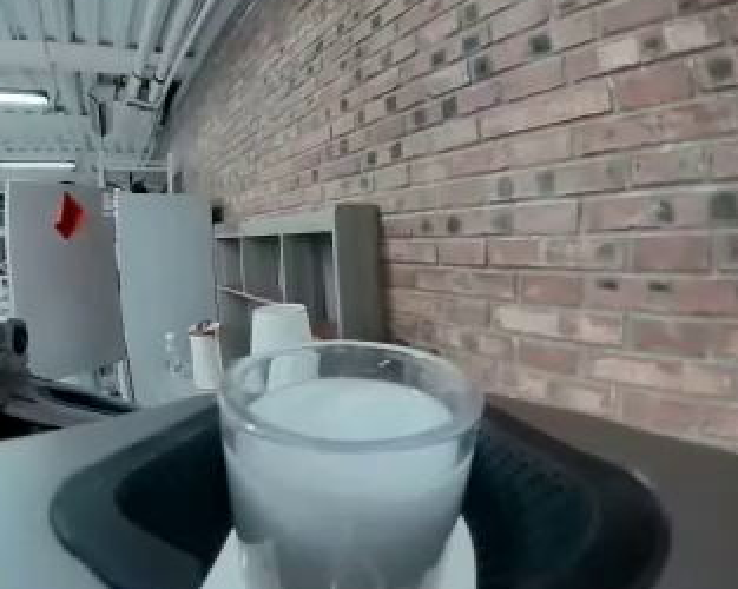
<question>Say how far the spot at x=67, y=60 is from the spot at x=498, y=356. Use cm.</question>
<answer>345.5cm.</answer>
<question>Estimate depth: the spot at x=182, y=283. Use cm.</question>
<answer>166.1cm.</answer>
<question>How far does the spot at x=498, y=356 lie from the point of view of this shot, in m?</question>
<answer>0.664m.</answer>
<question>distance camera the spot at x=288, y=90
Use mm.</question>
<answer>1107mm.</answer>
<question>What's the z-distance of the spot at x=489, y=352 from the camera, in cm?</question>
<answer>68.0cm.</answer>
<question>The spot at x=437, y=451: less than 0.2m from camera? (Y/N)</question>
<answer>Y.</answer>
